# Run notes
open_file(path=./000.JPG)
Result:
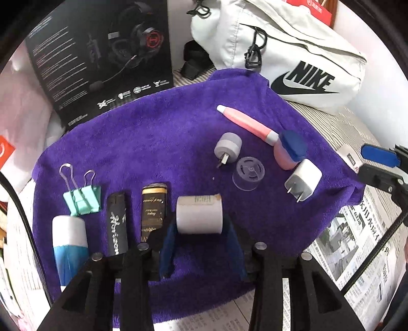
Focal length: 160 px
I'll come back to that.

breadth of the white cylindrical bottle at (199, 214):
31 millimetres
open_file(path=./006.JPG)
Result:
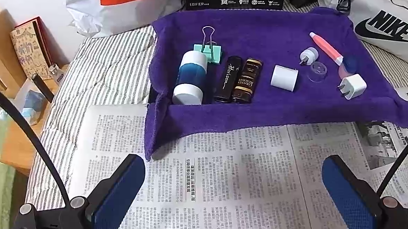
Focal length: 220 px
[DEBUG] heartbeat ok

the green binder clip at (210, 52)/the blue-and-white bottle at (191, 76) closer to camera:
The blue-and-white bottle
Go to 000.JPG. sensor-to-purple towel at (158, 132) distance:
176 millimetres
